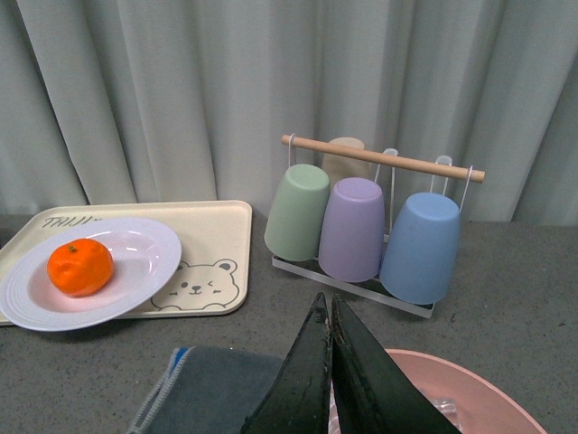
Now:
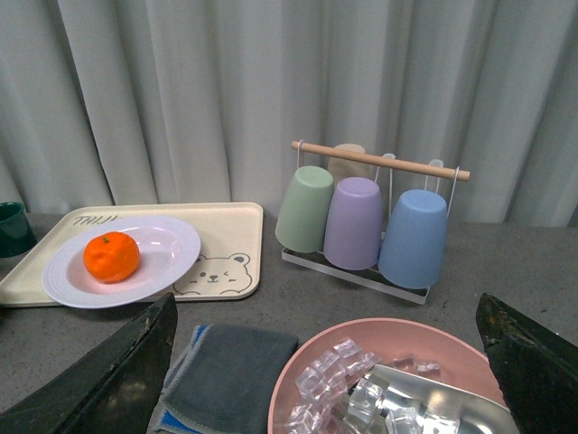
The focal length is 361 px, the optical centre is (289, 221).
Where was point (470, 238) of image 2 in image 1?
[476, 239]
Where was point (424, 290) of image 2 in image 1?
[432, 304]
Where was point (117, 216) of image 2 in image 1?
[92, 217]
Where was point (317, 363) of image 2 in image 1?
hidden
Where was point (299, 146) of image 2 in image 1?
[290, 140]
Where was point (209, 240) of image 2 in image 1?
[191, 245]
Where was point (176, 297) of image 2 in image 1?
[154, 314]
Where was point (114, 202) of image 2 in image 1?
[88, 201]
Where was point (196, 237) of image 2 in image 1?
[176, 242]
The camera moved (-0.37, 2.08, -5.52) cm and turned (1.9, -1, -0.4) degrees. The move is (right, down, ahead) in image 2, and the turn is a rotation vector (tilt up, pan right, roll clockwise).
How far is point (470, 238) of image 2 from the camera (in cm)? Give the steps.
In image 1: (476, 239)
Lens distortion: small
Without the rotation = (476, 239) rotated by (-1.9, 1, 0.4) degrees = (484, 253)
Disparity in y = 253 − 238 = 15 px
Pixels from centre = 253 − 221 = 32 px
Depth = (focal length × move down − pixels from centre × move ahead) ÷ disparity = (361 × 2.08 − 32 × (-5.52)) ÷ 15 = (750.88 − (-176.64)) ÷ 15 = 927.52 ÷ 15 = 61.8 cm
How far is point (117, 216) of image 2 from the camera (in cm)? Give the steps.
In image 1: (92, 217)
Lens distortion: small
Without the rotation = (92, 217) rotated by (-1.9, 1, 0.4) degrees = (100, 228)
Disparity in x = 100 − 117 = -17 px
Pixels from centre = 100 − 289 = -189 px
Depth = (focal length × move right − pixels from centre × move ahead) ÷ disparity = (361 × (-0.37) − (-189) × (-5.52)) ÷ (-17) = (-133.57 − 1043.28) ÷ (-17) = -1176.85 ÷ (-17) = 69.2 cm
